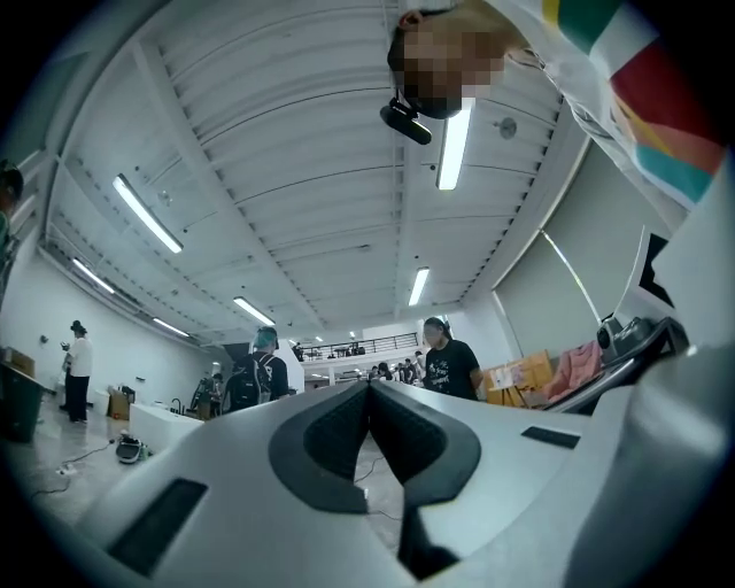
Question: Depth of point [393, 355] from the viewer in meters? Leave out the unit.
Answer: 4.70

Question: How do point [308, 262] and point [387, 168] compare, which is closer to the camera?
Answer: point [387, 168]

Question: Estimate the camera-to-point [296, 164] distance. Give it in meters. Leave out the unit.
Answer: 1.36

